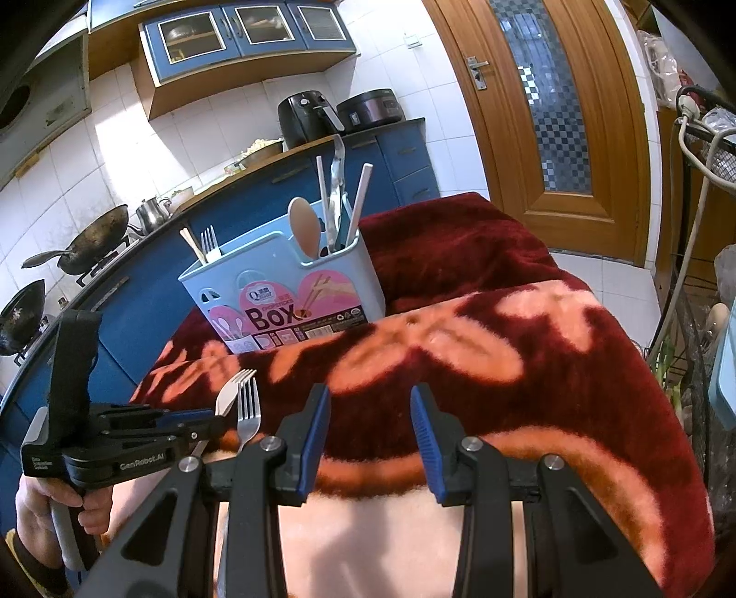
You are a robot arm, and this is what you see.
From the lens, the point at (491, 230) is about 29.4 cm away.
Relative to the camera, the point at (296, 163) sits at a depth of 80.5 cm.
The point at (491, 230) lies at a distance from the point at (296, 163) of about 75.4 cm.
